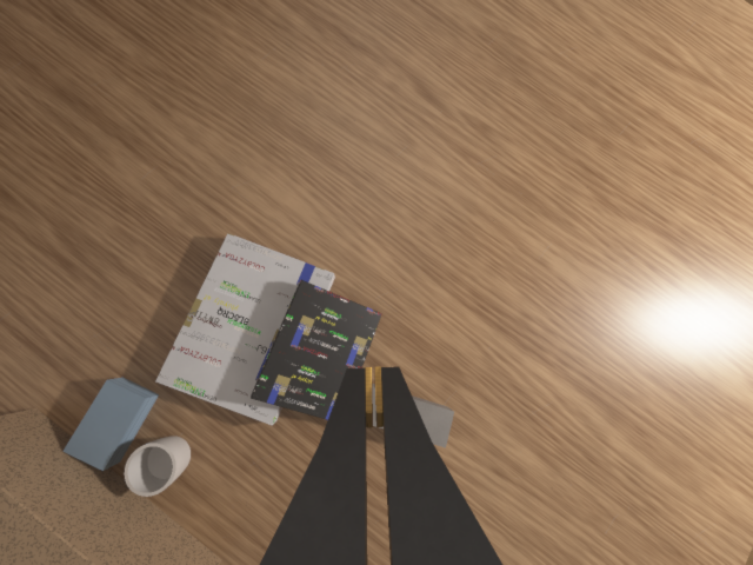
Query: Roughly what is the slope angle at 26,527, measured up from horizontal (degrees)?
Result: 0°.
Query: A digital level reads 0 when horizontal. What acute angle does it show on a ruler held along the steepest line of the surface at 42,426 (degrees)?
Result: 90°.
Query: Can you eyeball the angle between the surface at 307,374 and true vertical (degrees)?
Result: 71°.
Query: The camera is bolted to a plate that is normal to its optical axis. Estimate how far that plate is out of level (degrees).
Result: 11°.
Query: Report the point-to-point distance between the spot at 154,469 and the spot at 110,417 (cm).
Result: 6 centimeters.
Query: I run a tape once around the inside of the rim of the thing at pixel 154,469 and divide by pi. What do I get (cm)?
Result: 3 centimeters.
